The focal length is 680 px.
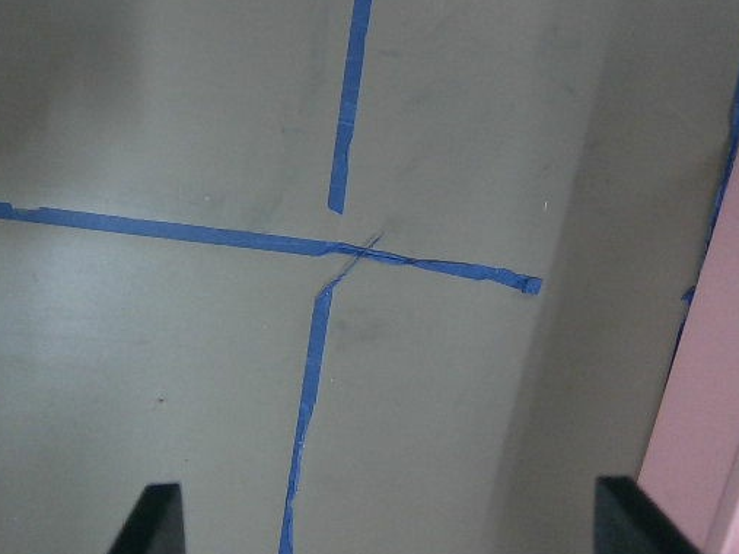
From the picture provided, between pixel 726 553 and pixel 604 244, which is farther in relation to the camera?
pixel 604 244

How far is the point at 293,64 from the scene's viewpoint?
1.248ft

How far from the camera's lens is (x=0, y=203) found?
37.9 cm

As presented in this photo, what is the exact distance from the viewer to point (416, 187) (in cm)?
40.6

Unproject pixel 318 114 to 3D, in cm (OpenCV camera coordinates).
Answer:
(-3.0, -9.4, 38.9)

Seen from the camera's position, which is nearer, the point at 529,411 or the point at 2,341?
the point at 2,341

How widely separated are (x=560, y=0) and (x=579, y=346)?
211 millimetres

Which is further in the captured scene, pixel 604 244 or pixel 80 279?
pixel 604 244

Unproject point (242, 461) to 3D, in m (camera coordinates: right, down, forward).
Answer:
(-0.082, 0.118, 0.436)

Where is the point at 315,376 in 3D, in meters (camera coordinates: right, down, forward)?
(-0.034, 0.063, 0.427)

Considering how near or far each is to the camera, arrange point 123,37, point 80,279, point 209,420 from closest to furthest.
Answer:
point 123,37, point 80,279, point 209,420

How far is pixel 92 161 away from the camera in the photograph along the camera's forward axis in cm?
38.0

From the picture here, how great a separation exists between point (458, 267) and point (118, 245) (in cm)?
20.5

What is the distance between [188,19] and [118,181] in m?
0.100

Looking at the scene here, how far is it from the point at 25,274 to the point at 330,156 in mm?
194

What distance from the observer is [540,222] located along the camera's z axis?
1.378 feet

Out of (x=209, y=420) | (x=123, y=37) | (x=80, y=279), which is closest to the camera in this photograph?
(x=123, y=37)

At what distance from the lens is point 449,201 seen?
1.347ft

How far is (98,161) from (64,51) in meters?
0.062

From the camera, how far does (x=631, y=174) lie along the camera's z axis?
1.376 feet

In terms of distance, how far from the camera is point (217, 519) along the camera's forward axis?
17.46 inches

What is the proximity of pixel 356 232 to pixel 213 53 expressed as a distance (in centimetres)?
13.2

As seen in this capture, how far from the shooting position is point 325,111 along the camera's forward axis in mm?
389
